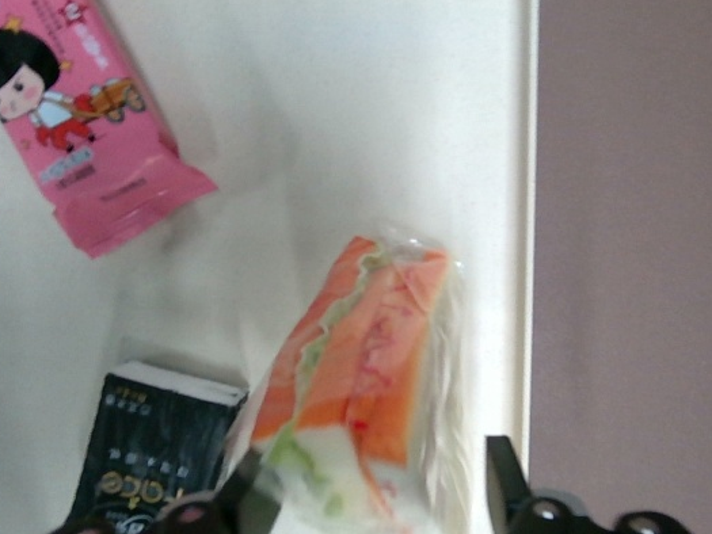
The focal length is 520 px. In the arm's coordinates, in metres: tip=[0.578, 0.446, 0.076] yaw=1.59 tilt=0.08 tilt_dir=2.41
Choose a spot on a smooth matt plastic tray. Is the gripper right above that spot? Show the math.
Smooth matt plastic tray: pixel (501, 111)
Going straight down, the gripper lands at: (386, 453)
Error right in the image ≈ 0.052 m
Error up in the image ≈ 0.117 m
Image right, in the arm's axes = (cos(yaw), sin(yaw)) = (cos(1.59), sin(1.59)) = (-0.019, 1.000)
Image up, in the arm's axes = (-sin(yaw), cos(yaw)) = (-1.000, -0.019)
Move = error right × image right + error up × image up = 0.052 × (-0.019, 1.000) + 0.117 × (-1.000, -0.019) = (-0.118, 0.050) m
New position = tip + move = (0.578, 0.446) + (-0.118, 0.050) = (0.460, 0.496) m
Distance to move = √((-0.118)² + 0.050²) = 0.128 m
Lined up (within 0.02 m)? 0.128 ≥ 0.02, so no
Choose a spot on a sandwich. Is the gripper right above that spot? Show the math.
Sandwich: pixel (366, 395)
Going straight down, the gripper lands at: (386, 453)
Error right in the image ≈ -0.004 m
Error up in the image ≈ 0.024 m
Image right, in the arm's axes = (cos(yaw), sin(yaw)) = (cos(1.59), sin(1.59)) = (-0.019, 1.000)
Image up, in the arm's axes = (-sin(yaw), cos(yaw)) = (-1.000, -0.019)
Move = error right × image right + error up × image up = -0.004 × (-0.019, 1.000) + 0.024 × (-1.000, -0.019) = (-0.024, -0.004) m
New position = tip + move = (0.578, 0.446) + (-0.024, -0.004) = (0.554, 0.442) m
Distance to move = √((-0.024)² + (-0.004)²) = 0.024 m
Lined up (within 0.02 m)? 0.024 ≥ 0.02, so no
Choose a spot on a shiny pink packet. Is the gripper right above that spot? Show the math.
Shiny pink packet: pixel (82, 96)
Going straight down, the gripper lands at: (386, 453)
Error right in the image ≈ -0.106 m
Error up in the image ≈ 0.116 m
Image right, in the arm's axes = (cos(yaw), sin(yaw)) = (cos(1.59), sin(1.59)) = (-0.019, 1.000)
Image up, in the arm's axes = (-sin(yaw), cos(yaw)) = (-1.000, -0.019)
Move = error right × image right + error up × image up = -0.106 × (-0.019, 1.000) + 0.116 × (-1.000, -0.019) = (-0.114, -0.108) m
New position = tip + move = (0.578, 0.446) + (-0.114, -0.108) = (0.464, 0.338) m
Distance to move = √((-0.114)² + (-0.108)²) = 0.157 m
Lined up (within 0.02 m)? 0.157 ≥ 0.02, so no
